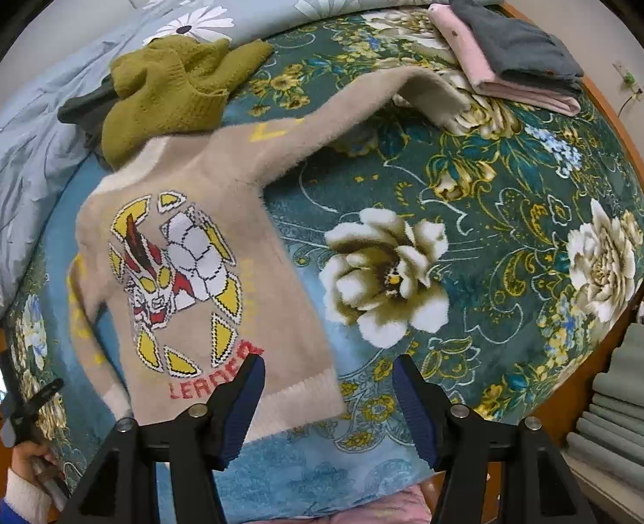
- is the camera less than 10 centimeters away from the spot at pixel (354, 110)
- no
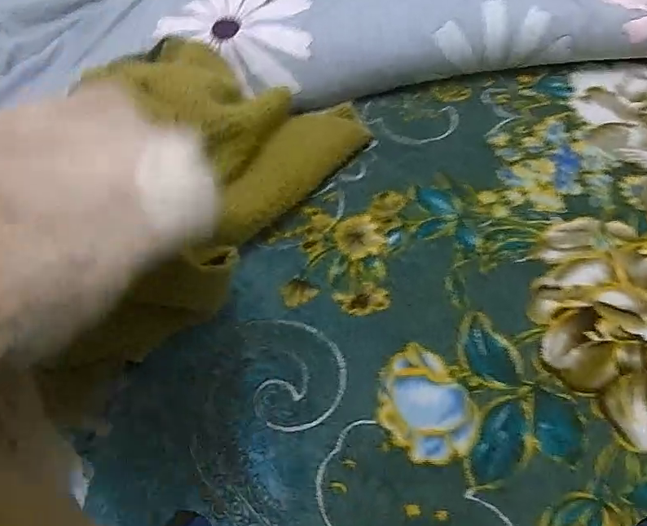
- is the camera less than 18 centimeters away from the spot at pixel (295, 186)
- no
